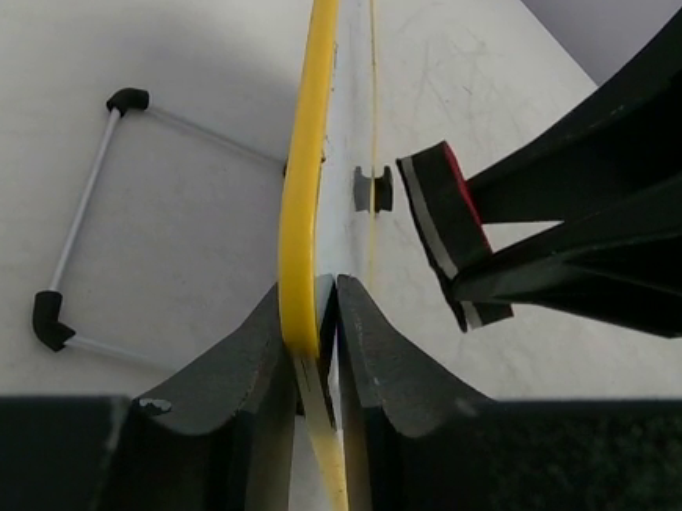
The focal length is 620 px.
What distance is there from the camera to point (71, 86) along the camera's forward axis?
1.060 feet

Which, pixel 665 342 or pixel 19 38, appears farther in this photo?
pixel 665 342

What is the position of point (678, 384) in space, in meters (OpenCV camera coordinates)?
(0.274, 0.105, 0.511)

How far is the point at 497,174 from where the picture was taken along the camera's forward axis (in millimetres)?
207

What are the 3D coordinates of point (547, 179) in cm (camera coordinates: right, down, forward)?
(7.0, -2.6, 20.9)

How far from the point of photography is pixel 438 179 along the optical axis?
18.6 cm

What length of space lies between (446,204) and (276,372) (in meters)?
0.10

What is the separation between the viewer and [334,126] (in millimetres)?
136

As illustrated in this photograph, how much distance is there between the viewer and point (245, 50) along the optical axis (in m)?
0.42

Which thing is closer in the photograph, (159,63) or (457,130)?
(159,63)

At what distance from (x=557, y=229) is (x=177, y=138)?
0.763 feet

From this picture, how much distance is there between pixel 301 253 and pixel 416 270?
30.4 centimetres

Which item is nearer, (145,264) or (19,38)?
(145,264)

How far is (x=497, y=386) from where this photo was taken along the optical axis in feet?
1.28

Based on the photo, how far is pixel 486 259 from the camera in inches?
7.66

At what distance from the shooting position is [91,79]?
334mm

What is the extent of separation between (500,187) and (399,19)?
0.42 meters

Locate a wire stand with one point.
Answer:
(49, 322)
